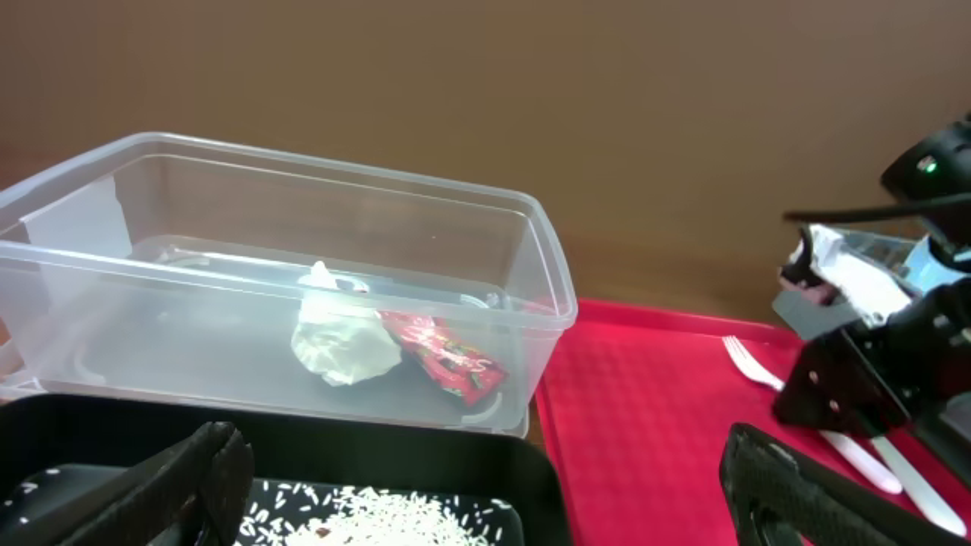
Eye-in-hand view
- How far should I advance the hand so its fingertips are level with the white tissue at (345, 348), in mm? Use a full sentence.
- Only counting the approach direction, the white tissue at (345, 348) is forward of the fingertip plane by 152 mm.
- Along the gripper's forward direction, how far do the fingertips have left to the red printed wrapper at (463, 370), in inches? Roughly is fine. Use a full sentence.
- The axial distance from the jaws to the red printed wrapper at (463, 370) is 6 in.
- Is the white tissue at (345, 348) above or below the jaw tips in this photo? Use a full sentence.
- The white tissue at (345, 348) appears above the jaw tips in the photo.
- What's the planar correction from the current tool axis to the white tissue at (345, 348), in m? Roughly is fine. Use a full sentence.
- The in-plane displacement from the gripper axis to the white tissue at (345, 348) amounts to 0.08 m to the left and 0.08 m down.
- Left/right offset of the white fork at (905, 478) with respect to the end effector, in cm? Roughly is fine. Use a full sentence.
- The left/right gap between the gripper fingers and the white fork at (905, 478) measures 29 cm to the right.
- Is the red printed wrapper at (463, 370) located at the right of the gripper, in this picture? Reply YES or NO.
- NO
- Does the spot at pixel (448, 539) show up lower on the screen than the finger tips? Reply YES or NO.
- YES.
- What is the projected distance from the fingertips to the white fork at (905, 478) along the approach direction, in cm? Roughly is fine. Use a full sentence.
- The axial distance from the jaws to the white fork at (905, 478) is 17 cm.
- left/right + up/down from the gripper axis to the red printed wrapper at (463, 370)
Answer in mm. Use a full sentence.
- To line the gripper up with the red printed wrapper at (463, 370) in its own frame, it should move 13 mm to the left and 100 mm down.
